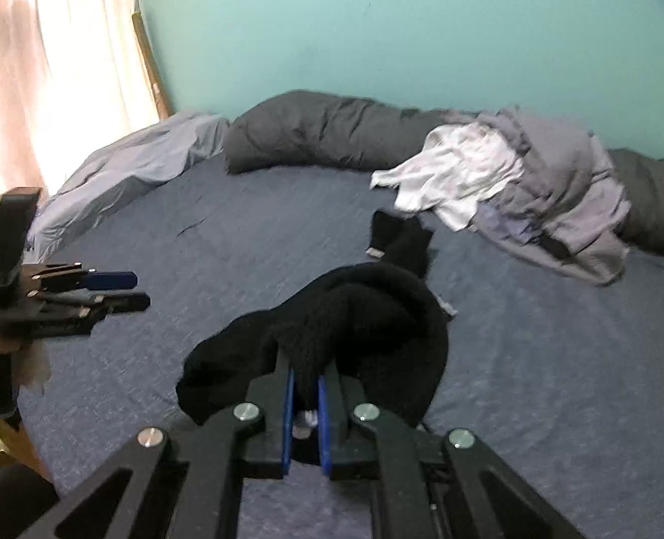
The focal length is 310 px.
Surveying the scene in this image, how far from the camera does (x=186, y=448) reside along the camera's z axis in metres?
0.06

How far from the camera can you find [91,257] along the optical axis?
2.346 feet

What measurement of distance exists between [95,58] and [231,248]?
1841 millimetres

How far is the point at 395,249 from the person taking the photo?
56.1 centimetres

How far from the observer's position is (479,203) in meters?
0.66

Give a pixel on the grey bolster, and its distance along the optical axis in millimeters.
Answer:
(330, 129), 918 millimeters

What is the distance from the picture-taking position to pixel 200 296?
572 mm

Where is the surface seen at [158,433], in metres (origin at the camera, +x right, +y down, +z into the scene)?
(-0.044, 0.043, 0.063)

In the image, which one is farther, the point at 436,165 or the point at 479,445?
the point at 436,165

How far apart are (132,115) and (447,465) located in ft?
7.53

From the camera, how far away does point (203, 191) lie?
974 millimetres

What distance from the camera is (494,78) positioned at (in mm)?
815

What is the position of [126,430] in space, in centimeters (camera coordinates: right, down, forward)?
(-31.0, 25.0, 35.0)

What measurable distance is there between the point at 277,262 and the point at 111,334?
1.264 ft

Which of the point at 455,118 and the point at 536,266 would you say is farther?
the point at 455,118

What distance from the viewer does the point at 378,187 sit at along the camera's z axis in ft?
2.79

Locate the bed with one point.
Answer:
[557, 380]

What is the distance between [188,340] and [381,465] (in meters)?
0.51

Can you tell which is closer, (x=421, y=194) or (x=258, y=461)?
(x=258, y=461)
